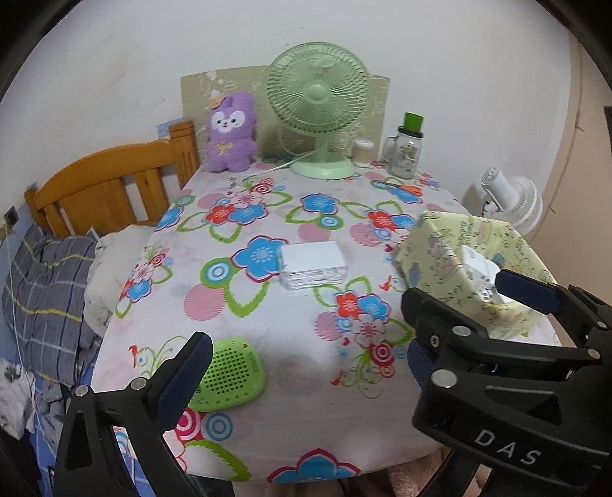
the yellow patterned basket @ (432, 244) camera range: 9.3 in
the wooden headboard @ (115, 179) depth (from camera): 21.7 in
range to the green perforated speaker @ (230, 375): 8.0 in
